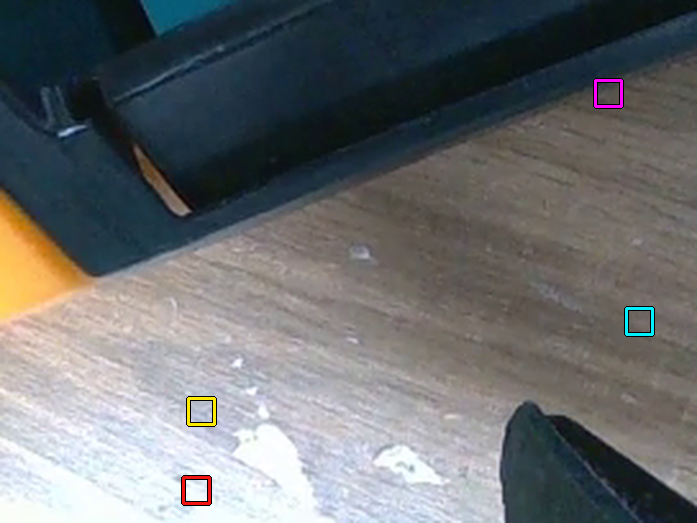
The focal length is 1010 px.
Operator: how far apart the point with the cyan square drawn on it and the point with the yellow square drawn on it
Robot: Around 6.3 centimetres.
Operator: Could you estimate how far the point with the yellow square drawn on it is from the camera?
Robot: The point with the yellow square drawn on it sits about 15.2 centimetres away.
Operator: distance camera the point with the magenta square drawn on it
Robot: 13.6 centimetres, roughly.
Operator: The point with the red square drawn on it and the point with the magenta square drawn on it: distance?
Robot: Roughly 8.2 centimetres in a straight line.
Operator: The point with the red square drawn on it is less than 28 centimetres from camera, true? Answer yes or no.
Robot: yes
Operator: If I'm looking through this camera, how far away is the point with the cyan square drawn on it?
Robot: About 13.8 centimetres from the camera.
